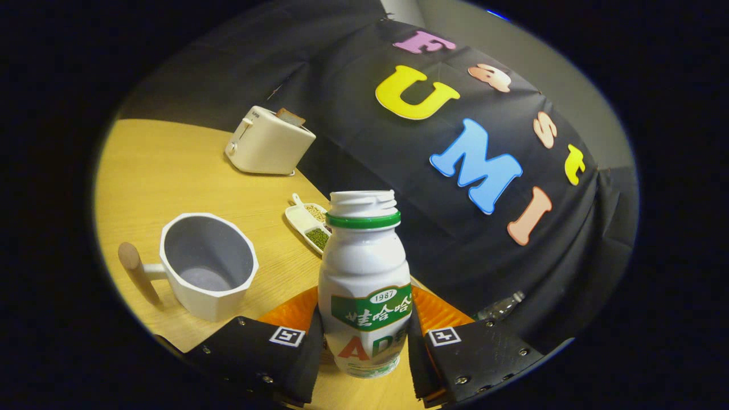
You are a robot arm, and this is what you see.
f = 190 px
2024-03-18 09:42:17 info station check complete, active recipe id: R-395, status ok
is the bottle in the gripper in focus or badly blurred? in focus
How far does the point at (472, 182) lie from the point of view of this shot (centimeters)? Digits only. 64
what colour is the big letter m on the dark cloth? blue
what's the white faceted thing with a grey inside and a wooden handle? it's a mug.
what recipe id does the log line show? R-395
